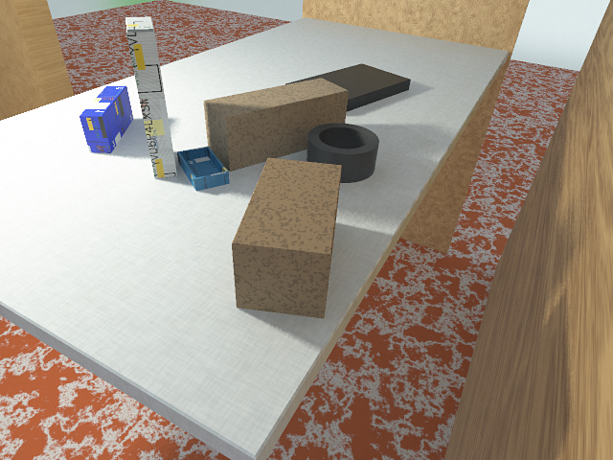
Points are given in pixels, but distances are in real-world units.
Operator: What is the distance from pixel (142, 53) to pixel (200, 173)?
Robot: about 18.1 centimetres
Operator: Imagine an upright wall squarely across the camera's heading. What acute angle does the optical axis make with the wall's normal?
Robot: about 37°
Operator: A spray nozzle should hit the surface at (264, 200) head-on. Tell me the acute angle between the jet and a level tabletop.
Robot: about 90°
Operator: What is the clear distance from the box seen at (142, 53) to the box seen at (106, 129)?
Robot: about 6.3 centimetres
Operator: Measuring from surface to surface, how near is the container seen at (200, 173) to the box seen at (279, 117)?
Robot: about 0.5 centimetres
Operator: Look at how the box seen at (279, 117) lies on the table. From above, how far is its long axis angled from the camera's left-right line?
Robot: about 36°
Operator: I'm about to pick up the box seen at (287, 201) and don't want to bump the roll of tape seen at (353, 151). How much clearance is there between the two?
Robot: about 10.2 centimetres
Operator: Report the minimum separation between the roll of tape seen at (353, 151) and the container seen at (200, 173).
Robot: about 12.7 centimetres
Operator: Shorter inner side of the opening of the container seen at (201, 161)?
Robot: about 4.3 centimetres
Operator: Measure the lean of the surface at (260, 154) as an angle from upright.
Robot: about 0°
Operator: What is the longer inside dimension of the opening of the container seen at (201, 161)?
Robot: about 8.4 centimetres
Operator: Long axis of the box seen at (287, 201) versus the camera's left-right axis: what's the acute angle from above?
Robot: about 83°
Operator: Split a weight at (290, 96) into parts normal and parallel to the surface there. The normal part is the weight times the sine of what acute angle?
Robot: about 90°
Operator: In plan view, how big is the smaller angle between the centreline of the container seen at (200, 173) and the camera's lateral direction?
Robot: about 61°
